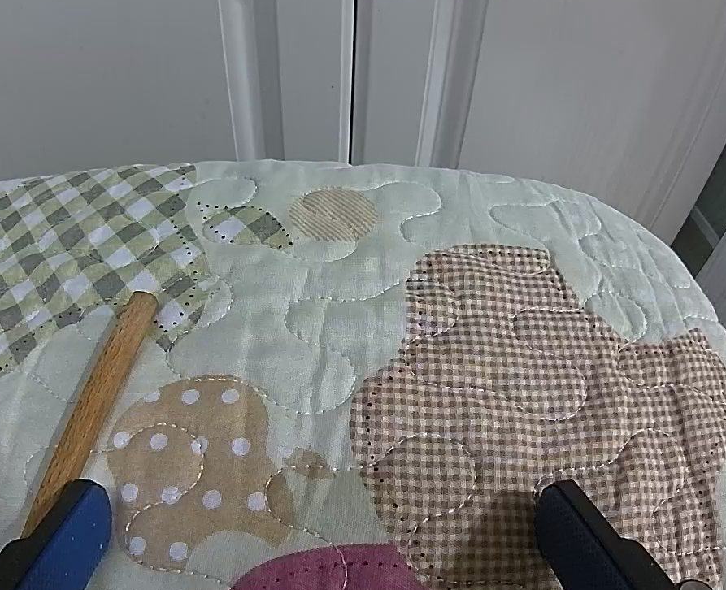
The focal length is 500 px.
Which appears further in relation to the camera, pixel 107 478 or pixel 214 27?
pixel 214 27

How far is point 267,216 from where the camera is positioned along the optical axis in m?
0.162

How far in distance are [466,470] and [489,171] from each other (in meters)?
0.413

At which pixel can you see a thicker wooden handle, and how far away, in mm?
[93, 402], 112 mm

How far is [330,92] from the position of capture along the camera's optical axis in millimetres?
393

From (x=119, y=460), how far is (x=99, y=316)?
4.8 cm

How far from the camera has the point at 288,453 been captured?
112 mm

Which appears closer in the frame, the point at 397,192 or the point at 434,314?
the point at 434,314

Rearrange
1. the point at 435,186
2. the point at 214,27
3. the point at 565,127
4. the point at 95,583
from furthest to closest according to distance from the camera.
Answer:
the point at 565,127, the point at 214,27, the point at 435,186, the point at 95,583

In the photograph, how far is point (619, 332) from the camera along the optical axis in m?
0.141

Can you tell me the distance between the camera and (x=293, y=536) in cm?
9.9

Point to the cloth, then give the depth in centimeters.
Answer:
(394, 338), 13.5 centimeters

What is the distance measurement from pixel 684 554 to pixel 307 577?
0.096 metres

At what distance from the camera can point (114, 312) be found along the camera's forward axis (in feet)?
0.443

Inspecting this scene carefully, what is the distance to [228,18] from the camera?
0.329 m

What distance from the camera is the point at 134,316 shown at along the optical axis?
5.15 inches

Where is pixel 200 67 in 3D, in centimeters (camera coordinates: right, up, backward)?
(-12.4, 18.4, -35.6)

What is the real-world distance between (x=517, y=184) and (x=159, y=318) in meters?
0.139

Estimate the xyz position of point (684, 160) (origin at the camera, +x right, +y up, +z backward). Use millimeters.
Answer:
(377, 165, -484)
